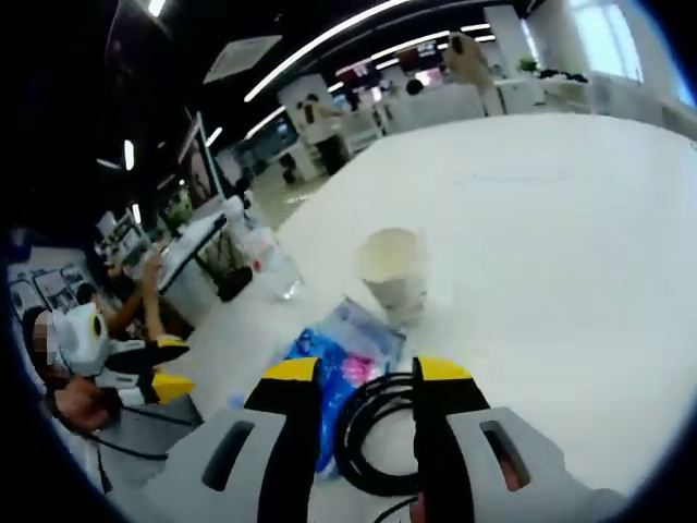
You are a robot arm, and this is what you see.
How far away does the spot at (x=334, y=155) sit from the point where this was shot?
[A] 3115 mm [B] 2060 mm
A
Between the spot at (x=386, y=437) and the spot at (x=286, y=298), which is nearer the lens?
[A] the spot at (x=286, y=298) [B] the spot at (x=386, y=437)
B
Need depth of the spot at (x=456, y=324) from the camera.
[A] 132 mm [B] 205 mm [C] 491 mm [D] 317 mm
B
Which one's further back, the spot at (x=486, y=347) or the spot at (x=382, y=324)?
[A] the spot at (x=382, y=324) [B] the spot at (x=486, y=347)
A
Is the spot at (x=182, y=378) less than 400 mm from the camera?
[A] Yes [B] No
A
